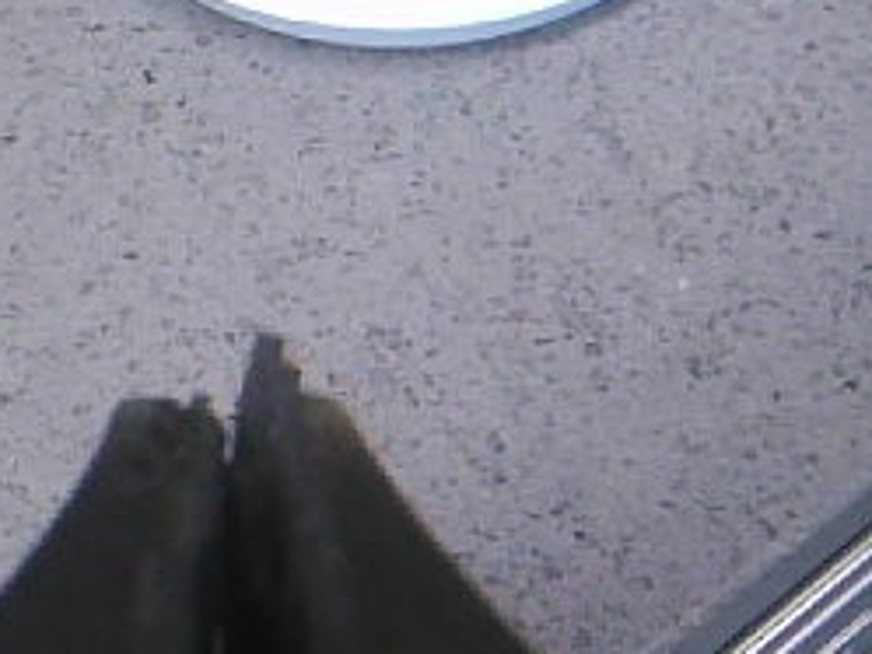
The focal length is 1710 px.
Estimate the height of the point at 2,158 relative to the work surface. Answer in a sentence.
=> The point at 2,158 is 0 mm above the work surface.
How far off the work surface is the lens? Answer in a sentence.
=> The lens's height over the work surface is 310 mm.
